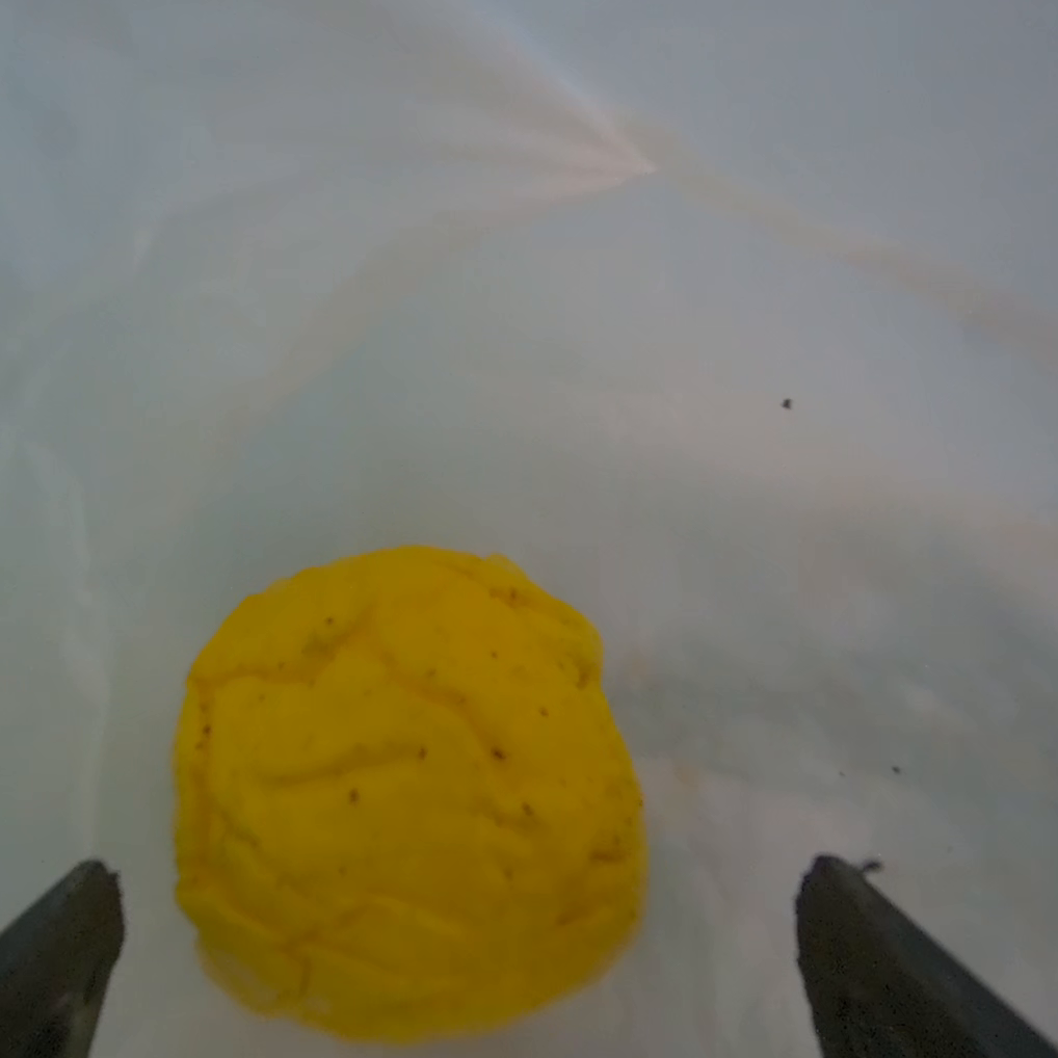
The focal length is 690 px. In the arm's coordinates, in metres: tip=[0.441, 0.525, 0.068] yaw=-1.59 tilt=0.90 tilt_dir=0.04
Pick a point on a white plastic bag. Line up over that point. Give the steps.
White plastic bag: at (7, 268)
Spot straight below the gripper: (460, 877)
Error right in the picture ~ -0.129 m
Error up in the picture ~ 0.148 m
Picture right, in the arm's axes = (cos(yaw), sin(yaw)) = (cos(-1.59), sin(-1.59)) = (-0.019, -1.000)
Picture up, in the arm's axes = (-sin(yaw), cos(yaw)) = (1.000, -0.019)
Move = error right * picture right + error up * picture up = -0.129 * (-0.019, -1.000) + 0.148 * (1.000, -0.019) = (0.150, 0.126) m
Goal = tip + move = (0.441, 0.525) + (0.150, 0.126) = (0.591, 0.651) m
Length of the move = sqrt(0.150**2 + 0.126**2) = 0.196 m
Lined up before moving (within 0.02 m)? 0.196 >= 0.02, so no
